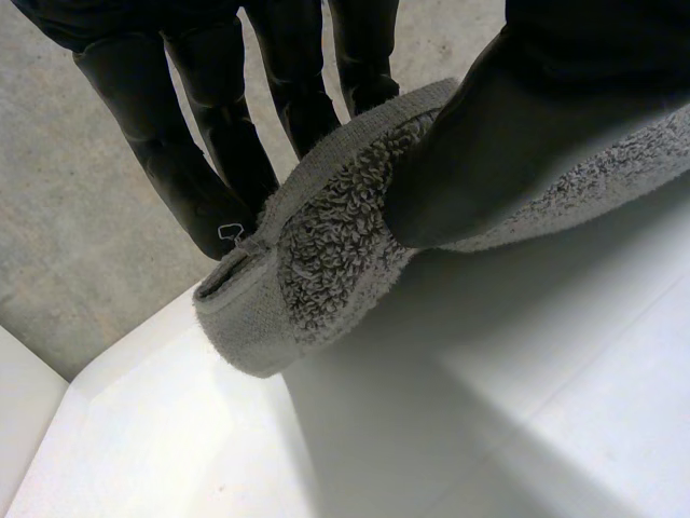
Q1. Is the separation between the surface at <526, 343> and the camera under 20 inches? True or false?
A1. True.

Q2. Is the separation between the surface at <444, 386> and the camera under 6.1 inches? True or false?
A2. False.

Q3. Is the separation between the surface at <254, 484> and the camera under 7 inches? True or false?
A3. False.

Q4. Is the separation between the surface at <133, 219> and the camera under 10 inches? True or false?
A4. False.

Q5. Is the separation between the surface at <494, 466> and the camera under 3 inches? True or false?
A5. False.

